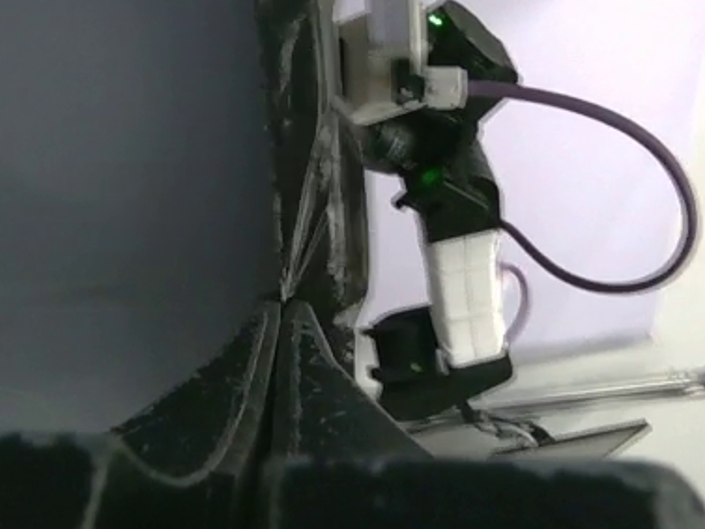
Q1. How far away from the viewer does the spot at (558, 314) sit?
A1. 113.5 cm

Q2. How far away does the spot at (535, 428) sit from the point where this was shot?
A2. 99.5 cm

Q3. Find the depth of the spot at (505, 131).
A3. 95.8 cm

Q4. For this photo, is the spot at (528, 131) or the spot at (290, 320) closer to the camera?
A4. The spot at (290, 320)

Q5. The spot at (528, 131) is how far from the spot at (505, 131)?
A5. 3.0 cm

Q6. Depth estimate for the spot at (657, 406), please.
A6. 114.9 cm

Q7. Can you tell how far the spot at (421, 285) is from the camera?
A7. 96.1 cm

